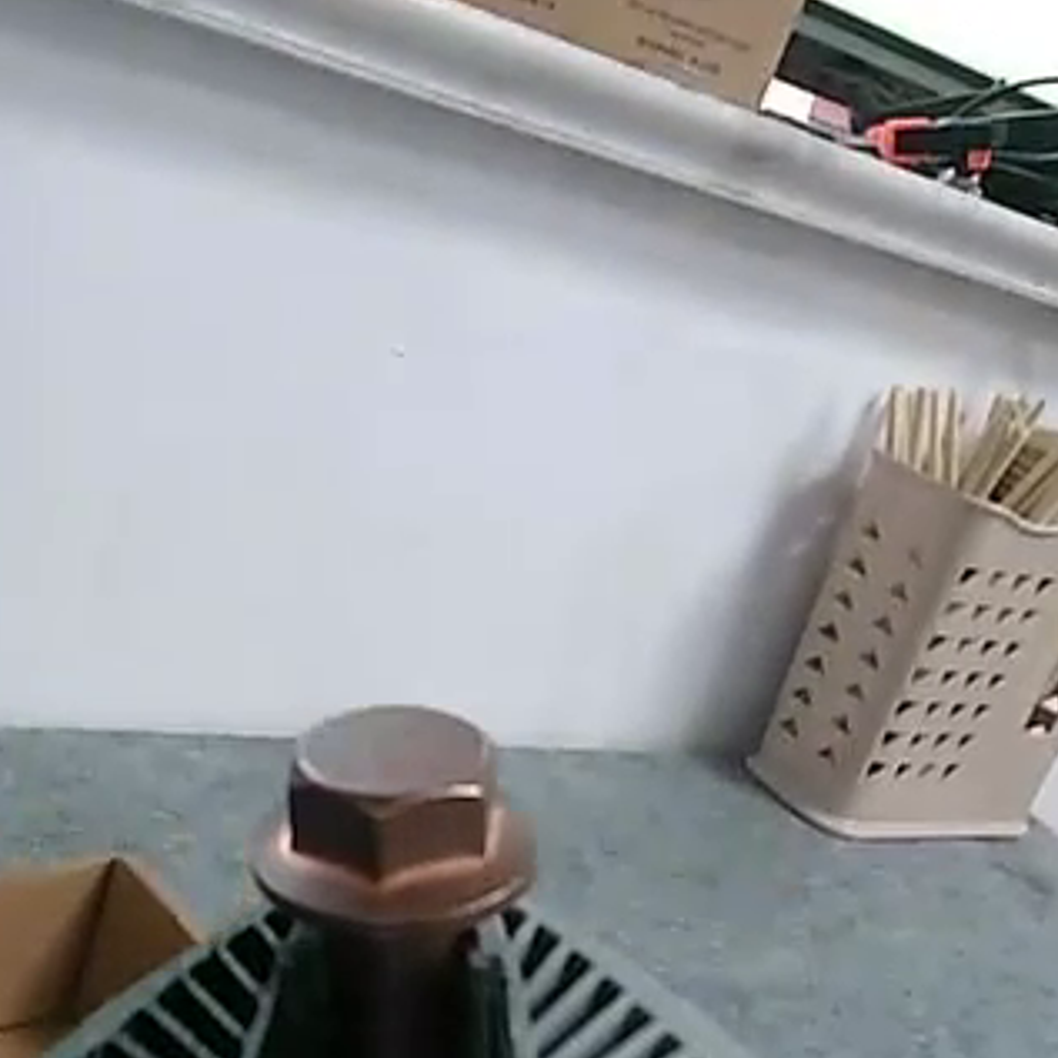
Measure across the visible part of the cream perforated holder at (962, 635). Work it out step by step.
True size ~ 15.2 cm
Edges: (888, 835), (1013, 518)
Apparent size = sqrt((1013 - 888)**2 + (835 - 518)**2) = 341 px
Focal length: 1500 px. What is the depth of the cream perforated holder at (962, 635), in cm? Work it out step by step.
Distance from the camera = focal length * true size / apparent size = 1500 * 15.2 / 341 = 66.9 cm
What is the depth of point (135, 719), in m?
0.550
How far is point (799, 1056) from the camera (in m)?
0.493
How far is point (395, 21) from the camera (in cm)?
44.8
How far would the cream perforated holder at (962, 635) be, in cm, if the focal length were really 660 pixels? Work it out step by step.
Distance from the camera = focal length * true size / apparent size = 660 * 15.2 / 341 = 29.4 cm
